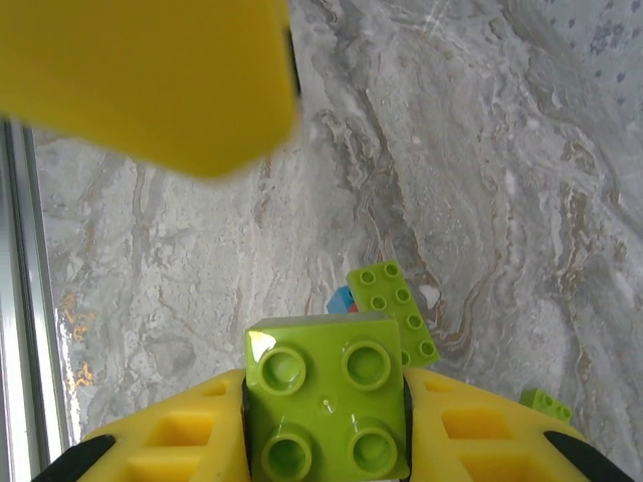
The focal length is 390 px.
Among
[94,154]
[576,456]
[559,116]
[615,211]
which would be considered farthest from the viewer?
[559,116]

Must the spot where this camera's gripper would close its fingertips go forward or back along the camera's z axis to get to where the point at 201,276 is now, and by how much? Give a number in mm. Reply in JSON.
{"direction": "forward", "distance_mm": 225}

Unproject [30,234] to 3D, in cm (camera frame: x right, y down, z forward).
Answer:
(-23.2, -0.6, 30.9)

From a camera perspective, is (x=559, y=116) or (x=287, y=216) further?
(x=559, y=116)

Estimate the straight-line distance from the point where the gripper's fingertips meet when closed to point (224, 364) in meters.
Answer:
0.220

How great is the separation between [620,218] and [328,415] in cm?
50.5

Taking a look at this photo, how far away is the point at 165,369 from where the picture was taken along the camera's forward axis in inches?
11.15

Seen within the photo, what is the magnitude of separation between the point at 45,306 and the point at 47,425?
8.3 centimetres

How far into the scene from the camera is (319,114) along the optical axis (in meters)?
0.423

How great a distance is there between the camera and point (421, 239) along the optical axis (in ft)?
1.237

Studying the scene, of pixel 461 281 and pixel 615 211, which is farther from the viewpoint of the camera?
pixel 615 211

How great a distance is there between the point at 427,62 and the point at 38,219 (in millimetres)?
460

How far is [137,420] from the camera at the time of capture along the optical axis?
2.70 inches

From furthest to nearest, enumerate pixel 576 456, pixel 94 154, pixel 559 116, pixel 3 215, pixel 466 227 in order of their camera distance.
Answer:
pixel 559 116 → pixel 466 227 → pixel 94 154 → pixel 3 215 → pixel 576 456

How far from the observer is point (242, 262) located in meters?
0.331

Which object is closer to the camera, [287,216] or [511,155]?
[287,216]

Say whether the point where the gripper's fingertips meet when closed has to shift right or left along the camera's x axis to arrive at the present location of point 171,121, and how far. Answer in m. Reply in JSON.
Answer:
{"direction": "left", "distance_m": 0.017}

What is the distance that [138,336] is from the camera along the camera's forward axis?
0.289 metres

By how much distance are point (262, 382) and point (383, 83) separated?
45.2 centimetres

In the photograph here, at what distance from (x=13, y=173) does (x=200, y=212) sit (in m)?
0.158

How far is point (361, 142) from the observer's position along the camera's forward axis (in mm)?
417

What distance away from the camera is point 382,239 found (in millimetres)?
368

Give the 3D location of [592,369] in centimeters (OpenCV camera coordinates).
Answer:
(24.4, 11.6, 35.1)

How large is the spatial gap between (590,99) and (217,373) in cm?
58.9

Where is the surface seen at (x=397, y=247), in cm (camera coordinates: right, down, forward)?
(7.0, 0.6, 36.8)

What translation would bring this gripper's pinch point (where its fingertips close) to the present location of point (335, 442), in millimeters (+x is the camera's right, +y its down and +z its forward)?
(1, 3, -18)

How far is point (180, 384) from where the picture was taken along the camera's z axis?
0.281 metres
